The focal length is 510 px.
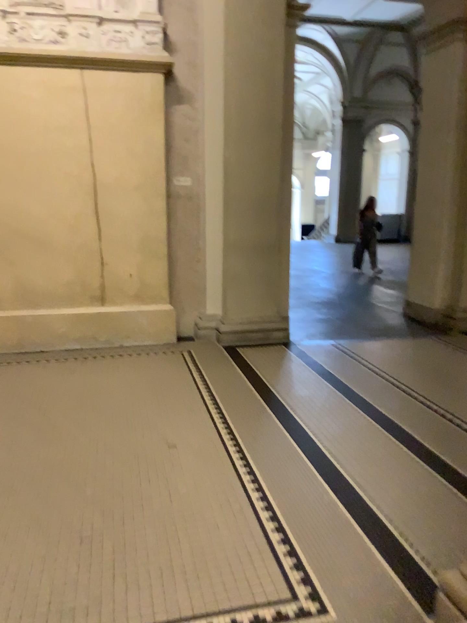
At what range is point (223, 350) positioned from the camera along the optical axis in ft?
16.0

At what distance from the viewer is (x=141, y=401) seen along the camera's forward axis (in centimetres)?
365

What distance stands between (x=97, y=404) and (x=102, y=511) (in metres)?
1.32

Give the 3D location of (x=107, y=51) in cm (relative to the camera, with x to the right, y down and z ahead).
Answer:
(-112, -227, 450)

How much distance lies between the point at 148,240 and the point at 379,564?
3.66 m

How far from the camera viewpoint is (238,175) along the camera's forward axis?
4.91 metres

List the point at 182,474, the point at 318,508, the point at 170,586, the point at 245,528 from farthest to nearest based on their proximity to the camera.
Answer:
1. the point at 182,474
2. the point at 318,508
3. the point at 245,528
4. the point at 170,586

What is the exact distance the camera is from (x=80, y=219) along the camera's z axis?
478cm

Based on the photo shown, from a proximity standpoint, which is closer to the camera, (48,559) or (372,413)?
(48,559)

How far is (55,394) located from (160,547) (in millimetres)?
1996

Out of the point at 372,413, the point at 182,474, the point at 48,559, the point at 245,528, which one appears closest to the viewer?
the point at 48,559

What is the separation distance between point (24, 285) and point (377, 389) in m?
3.27

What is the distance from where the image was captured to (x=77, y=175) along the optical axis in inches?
185

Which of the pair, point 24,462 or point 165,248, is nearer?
point 24,462

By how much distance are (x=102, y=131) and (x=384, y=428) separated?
3508 mm

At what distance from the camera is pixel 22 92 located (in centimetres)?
445

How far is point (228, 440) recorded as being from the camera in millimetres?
3045

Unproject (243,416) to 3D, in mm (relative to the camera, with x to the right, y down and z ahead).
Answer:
(58, 705, 3398)

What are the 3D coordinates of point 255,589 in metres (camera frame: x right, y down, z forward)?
(0.08, 1.02, 1.88)

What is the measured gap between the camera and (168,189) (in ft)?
16.1

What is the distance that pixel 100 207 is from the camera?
4.80 metres

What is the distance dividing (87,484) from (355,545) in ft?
4.33

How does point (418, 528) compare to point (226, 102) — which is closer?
point (418, 528)
